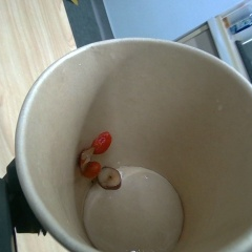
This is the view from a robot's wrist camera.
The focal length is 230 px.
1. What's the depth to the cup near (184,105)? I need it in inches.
4.3 in
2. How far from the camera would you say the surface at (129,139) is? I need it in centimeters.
14.6 cm
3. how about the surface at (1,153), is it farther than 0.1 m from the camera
yes
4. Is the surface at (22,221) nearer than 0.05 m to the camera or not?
no
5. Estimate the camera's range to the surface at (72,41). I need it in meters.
0.460 m
